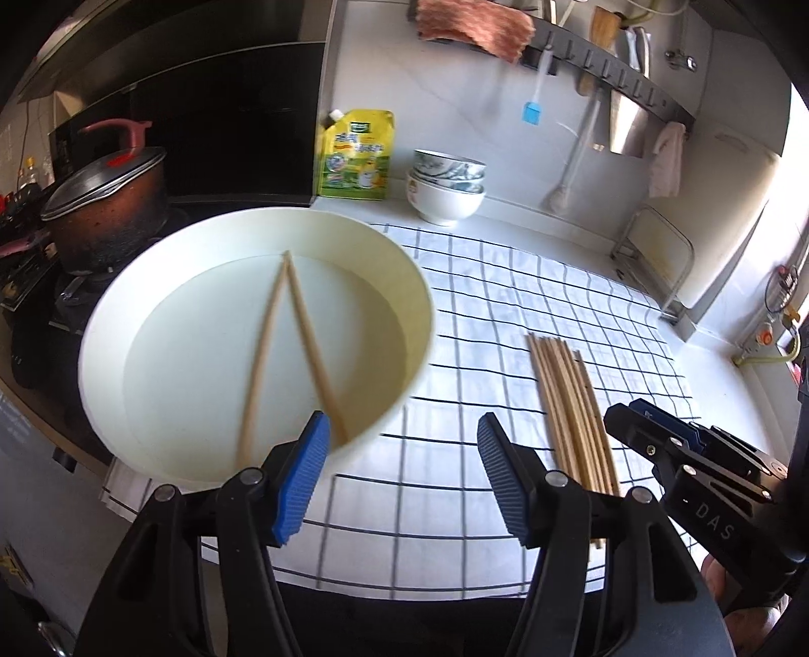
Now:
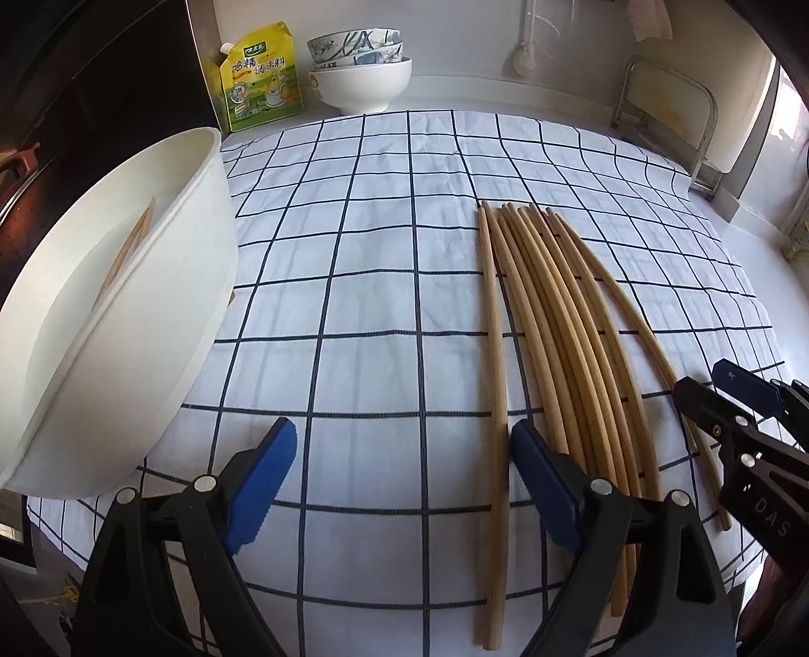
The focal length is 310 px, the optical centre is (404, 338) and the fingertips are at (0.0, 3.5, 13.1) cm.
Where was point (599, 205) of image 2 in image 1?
[594, 337]
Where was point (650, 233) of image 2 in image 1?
[622, 358]
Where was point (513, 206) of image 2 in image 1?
[549, 339]
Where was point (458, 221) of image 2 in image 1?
[520, 344]
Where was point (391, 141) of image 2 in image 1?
[471, 266]
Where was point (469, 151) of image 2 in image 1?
[519, 286]
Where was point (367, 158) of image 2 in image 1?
[457, 277]
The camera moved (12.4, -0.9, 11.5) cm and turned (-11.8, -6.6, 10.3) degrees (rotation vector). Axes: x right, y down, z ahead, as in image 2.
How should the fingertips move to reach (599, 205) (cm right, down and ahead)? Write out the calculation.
Match in image 1: (594, 337)
Lens distortion: too large to triangulate
Estimated depth ≈ 20.8 cm
Right of the camera ≈ 16.7 cm
Down from the camera ≈ -11.4 cm
Offset = (right, down, depth) - fingertips = (16.7, -11.4, 20.8) - (0.0, 3.5, 13.1) = (16.7, -14.9, 7.7) cm
Between the fingers? no
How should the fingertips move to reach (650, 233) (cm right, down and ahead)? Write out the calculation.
Match in image 1: (622, 358)
Lens distortion: too large to triangulate
Estimated depth ≈ 19.2 cm
Right of the camera ≈ 21.2 cm
Down from the camera ≈ -9.1 cm
Offset = (right, down, depth) - fingertips = (21.2, -9.1, 19.2) - (0.0, 3.5, 13.1) = (21.2, -12.6, 6.1) cm
Between the fingers? no
